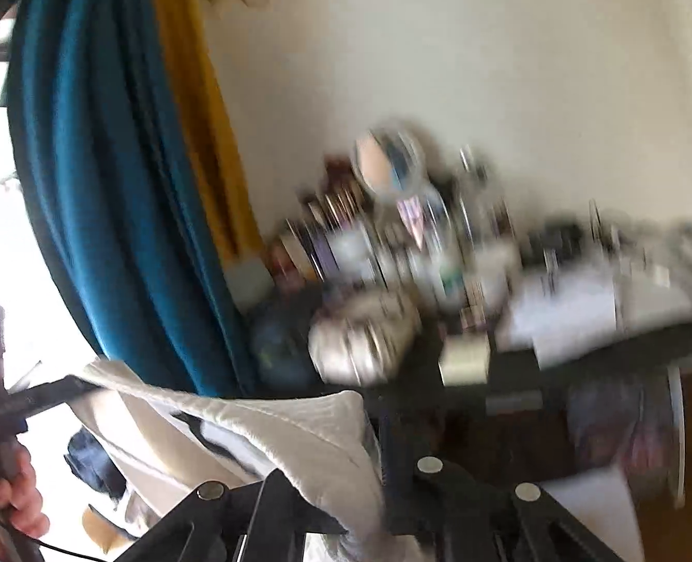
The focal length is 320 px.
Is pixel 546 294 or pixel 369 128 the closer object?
pixel 546 294

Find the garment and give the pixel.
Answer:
(280, 423)

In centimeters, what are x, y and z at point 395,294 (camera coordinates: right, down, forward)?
(10.4, 2.9, 66.3)

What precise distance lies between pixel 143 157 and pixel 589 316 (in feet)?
2.614

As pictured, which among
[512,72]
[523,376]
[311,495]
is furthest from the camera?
[512,72]

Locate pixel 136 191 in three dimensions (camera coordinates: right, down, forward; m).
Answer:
(-0.351, -0.157, 0.431)

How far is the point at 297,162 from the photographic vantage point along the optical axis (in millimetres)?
895

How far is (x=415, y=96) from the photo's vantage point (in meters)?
0.711

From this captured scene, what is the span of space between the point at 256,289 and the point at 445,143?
0.590 metres

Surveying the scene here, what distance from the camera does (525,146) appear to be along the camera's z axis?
65.1 cm

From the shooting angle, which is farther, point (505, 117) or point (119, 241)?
point (505, 117)

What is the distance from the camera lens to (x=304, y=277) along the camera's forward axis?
2.590 feet

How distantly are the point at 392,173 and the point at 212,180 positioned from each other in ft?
1.398

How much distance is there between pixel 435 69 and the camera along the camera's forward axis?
2.176ft

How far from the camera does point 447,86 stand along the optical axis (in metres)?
0.670

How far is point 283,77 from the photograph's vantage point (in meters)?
0.810

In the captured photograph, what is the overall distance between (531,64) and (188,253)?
2.921ft

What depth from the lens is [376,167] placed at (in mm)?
741
